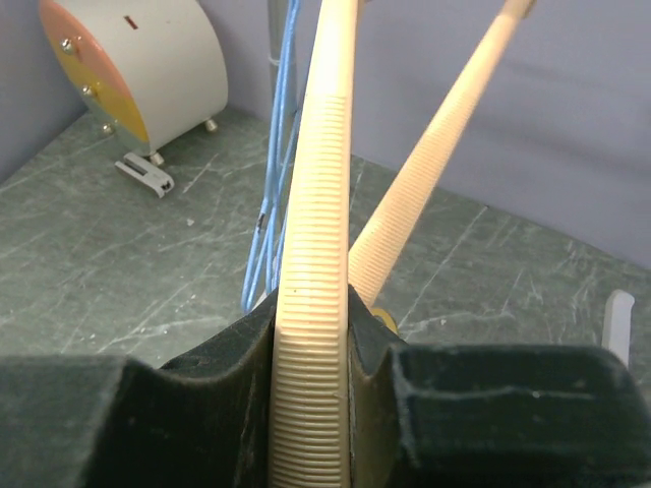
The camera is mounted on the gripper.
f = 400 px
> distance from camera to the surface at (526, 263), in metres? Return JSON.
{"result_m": 0.683}
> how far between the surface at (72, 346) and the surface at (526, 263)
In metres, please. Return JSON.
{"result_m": 0.713}
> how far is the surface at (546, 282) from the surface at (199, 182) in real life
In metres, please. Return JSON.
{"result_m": 0.622}
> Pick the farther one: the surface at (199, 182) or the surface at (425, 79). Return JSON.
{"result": "surface at (199, 182)"}
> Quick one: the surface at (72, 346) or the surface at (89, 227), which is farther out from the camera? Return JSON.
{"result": "surface at (89, 227)"}
